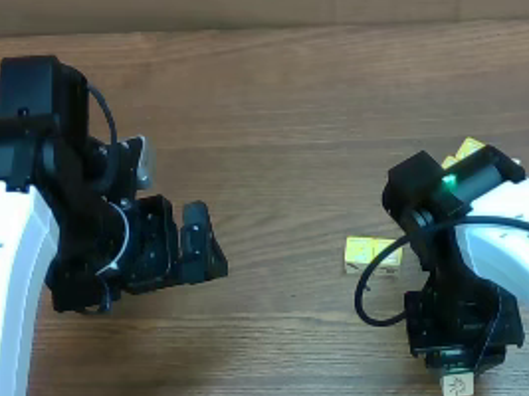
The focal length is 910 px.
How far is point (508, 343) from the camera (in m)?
0.797
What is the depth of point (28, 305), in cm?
51.5
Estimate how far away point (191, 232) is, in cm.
70.8
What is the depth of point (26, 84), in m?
0.606
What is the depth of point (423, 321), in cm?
81.2
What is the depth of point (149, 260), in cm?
69.0
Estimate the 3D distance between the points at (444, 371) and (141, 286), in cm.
28.6
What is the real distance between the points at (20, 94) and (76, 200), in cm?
9.4
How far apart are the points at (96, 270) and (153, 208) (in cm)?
6.7
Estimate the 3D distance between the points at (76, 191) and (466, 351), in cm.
37.3
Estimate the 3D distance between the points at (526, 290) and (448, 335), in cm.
19.1
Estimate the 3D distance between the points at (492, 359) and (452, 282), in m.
0.112
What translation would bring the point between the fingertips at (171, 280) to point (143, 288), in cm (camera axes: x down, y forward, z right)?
1.2, -9.0, -0.4
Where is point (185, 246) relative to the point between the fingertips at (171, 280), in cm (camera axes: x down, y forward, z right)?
-2.1, -8.8, 2.8
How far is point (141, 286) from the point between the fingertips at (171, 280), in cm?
9.5
